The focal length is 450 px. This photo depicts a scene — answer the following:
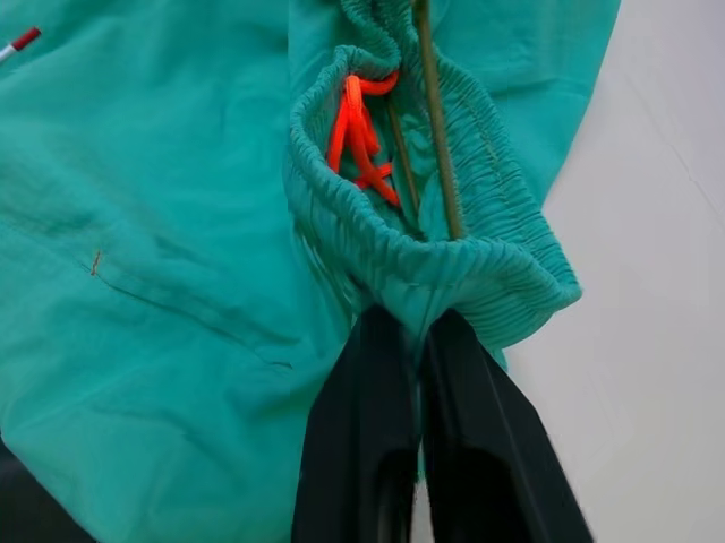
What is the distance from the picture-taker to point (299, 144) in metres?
0.092

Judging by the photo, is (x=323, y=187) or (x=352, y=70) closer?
(x=323, y=187)

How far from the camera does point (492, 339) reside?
0.325 ft

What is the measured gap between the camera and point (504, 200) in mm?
117

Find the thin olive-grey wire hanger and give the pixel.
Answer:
[437, 123]

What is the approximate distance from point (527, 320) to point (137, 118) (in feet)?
0.498

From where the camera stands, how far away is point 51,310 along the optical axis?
13.2 centimetres

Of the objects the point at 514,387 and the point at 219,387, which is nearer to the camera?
the point at 514,387

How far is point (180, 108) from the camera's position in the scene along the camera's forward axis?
0.169 m

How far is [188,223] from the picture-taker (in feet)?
0.488

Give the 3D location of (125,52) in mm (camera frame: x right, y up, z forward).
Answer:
(-90, 83, 169)

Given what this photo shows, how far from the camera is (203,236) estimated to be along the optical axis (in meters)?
0.147

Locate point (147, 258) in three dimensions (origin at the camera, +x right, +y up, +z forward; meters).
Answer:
(-0.066, 0.004, 0.138)

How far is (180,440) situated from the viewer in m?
0.122

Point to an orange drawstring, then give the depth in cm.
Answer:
(359,136), 12.5 cm

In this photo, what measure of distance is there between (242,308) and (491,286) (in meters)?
0.082

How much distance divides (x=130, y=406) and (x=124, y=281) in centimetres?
3.8

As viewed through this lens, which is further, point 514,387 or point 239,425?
point 239,425

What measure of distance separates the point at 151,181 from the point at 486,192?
0.367ft
